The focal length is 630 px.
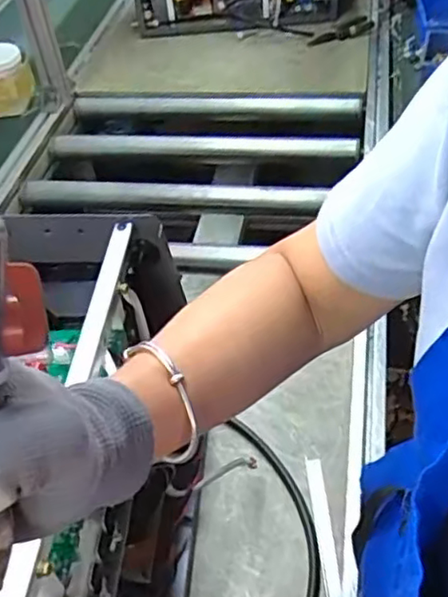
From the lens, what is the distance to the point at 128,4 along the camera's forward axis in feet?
5.265

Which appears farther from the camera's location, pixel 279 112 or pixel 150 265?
pixel 279 112

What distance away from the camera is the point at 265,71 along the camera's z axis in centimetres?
134.5

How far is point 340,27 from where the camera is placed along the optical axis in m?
1.392

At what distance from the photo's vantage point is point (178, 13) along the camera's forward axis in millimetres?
1479

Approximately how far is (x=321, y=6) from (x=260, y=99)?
0.362m

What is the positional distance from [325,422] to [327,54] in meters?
0.901

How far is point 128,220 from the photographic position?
0.538 m

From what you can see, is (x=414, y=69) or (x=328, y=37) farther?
(x=328, y=37)

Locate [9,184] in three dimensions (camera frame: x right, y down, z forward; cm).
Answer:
(-39.2, -20.8, 117.3)

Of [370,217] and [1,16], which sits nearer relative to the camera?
[370,217]

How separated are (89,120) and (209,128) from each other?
0.255m

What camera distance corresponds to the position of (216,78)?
1.343m

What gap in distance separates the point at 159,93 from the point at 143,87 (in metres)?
0.036

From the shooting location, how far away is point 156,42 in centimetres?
148.3

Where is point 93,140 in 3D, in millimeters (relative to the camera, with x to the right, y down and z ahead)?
(-252, -306, 1239)

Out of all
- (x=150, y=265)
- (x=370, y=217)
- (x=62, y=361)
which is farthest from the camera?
(x=150, y=265)

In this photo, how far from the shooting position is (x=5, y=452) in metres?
0.176

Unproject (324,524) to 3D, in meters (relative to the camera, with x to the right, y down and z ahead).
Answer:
(0.103, 0.233, 0.644)

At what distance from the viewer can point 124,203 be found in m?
1.129

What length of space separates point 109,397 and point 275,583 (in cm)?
43.1

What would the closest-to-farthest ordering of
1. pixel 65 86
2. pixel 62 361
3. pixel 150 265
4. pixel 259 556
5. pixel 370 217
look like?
pixel 370 217 → pixel 62 361 → pixel 150 265 → pixel 259 556 → pixel 65 86
